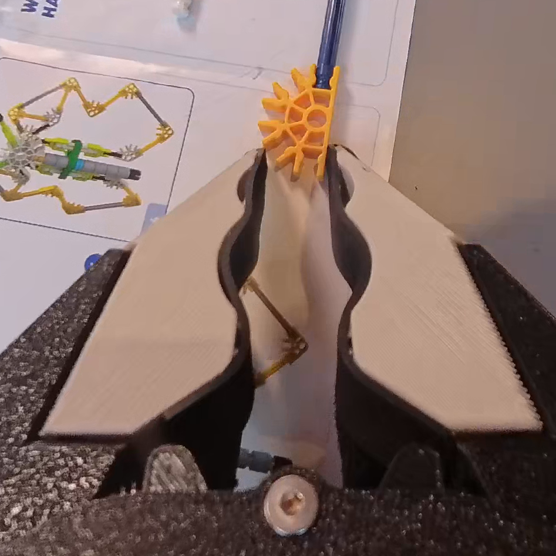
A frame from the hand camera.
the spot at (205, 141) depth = 153 mm
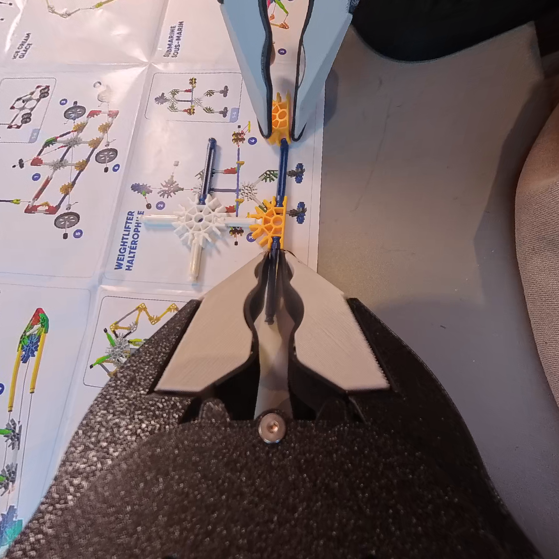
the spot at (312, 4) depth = 119 mm
